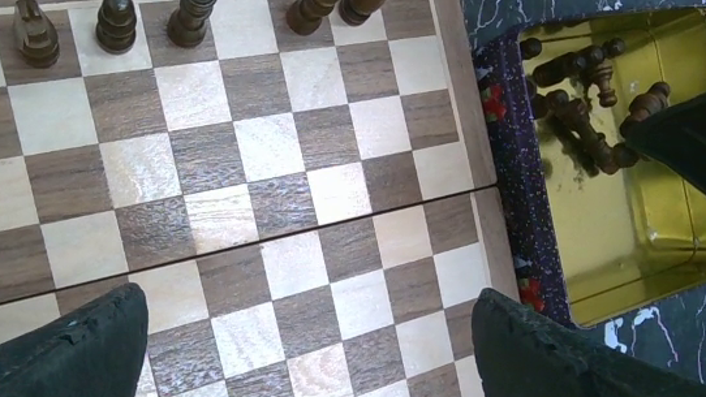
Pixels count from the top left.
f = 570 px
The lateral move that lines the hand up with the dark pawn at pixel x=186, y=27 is 5 centimetres left.
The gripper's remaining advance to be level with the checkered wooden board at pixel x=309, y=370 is 4 centimetres.
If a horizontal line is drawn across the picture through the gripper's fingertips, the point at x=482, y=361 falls below it.
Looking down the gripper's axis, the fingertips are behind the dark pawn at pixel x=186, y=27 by 14 centimetres.
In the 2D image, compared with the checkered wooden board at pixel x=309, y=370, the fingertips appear higher.
